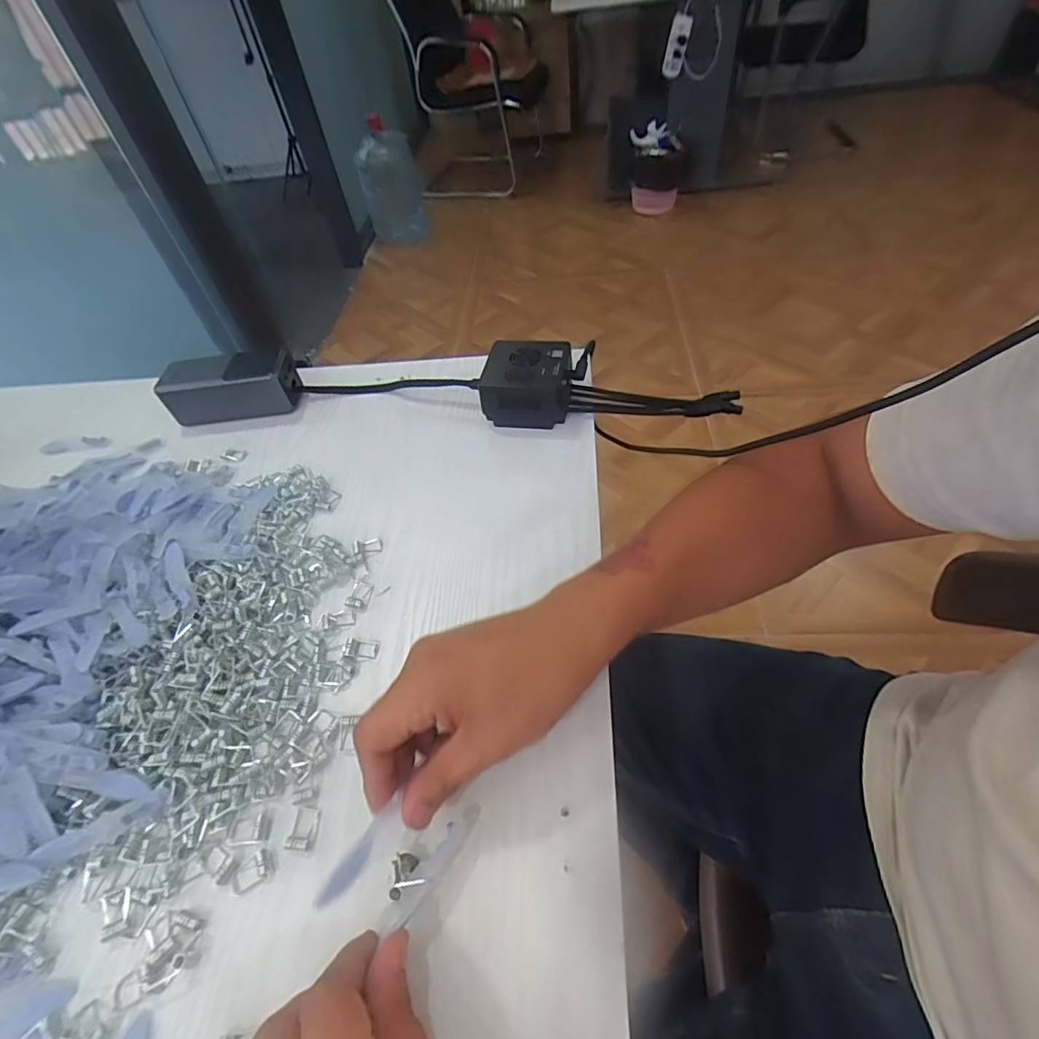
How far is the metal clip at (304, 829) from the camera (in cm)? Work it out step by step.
Endpoints: (310, 806), (297, 852)
Real span ~ 2.8 cm
Span in the image = sqrt((310 - 297)**2 + (852 - 806)**2) = 48 px
Focal length ~ 530 px
Depth = focal length * real span / span in the image = 530 * 2.8 / 48 = 30.9 cm
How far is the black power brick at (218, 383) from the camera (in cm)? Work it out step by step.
Endpoints: (157, 397), (298, 379)
Real span ~ 15.4 cm
Span in the image = sqrt((298 - 157)**2 + (397 - 379)**2) = 142 px
Depth = focal length * real span / span in the image = 530 * 15.4 / 142 = 57.5 cm
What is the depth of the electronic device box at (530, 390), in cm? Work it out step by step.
Endpoints: (477, 385), (570, 385)
Real span ~ 9.1 cm
Span in the image = 570 - 477 = 93 px
Depth = focal length * real span / span in the image = 530 * 9.1 / 93 = 51.9 cm
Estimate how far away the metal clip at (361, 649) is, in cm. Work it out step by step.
Endpoints: (342, 647), (378, 652)
Real span ~ 2.6 cm
Span in the image = sqrt((378 - 342)**2 + (652 - 647)**2) = 36 px
Depth = focal length * real span / span in the image = 530 * 2.6 / 36 = 38.3 cm
